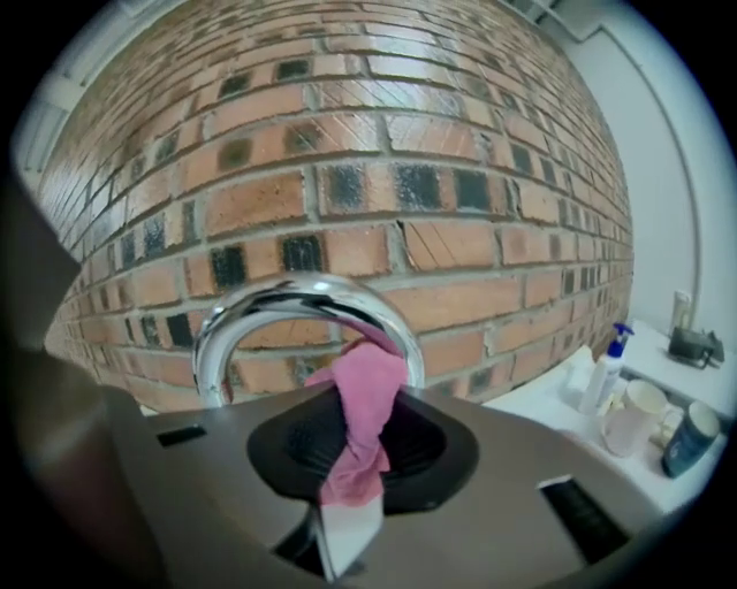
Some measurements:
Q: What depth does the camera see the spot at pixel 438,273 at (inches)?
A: 6.8 in
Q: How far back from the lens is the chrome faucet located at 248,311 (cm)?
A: 6.8 cm
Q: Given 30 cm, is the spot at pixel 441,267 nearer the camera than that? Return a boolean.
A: true
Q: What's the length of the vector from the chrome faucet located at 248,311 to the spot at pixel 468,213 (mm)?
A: 212 mm
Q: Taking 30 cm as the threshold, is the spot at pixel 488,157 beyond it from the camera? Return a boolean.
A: false
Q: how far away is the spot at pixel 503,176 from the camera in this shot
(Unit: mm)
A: 161 mm
